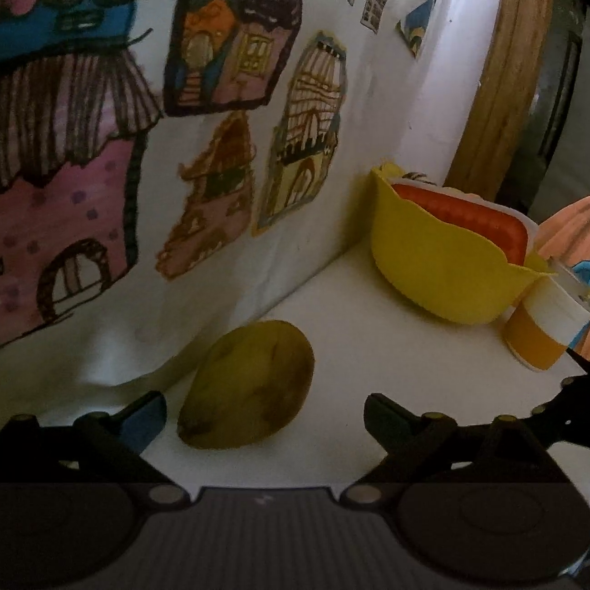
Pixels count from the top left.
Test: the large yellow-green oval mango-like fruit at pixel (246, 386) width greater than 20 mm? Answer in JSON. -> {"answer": true}
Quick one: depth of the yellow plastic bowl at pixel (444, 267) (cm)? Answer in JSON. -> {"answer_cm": 24.1}
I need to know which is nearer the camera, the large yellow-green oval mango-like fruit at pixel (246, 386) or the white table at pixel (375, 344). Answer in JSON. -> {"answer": "large yellow-green oval mango-like fruit"}
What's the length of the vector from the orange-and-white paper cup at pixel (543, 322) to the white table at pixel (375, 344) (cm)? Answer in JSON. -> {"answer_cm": 19.4}
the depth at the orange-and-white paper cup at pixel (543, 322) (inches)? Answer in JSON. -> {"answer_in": 9.8}
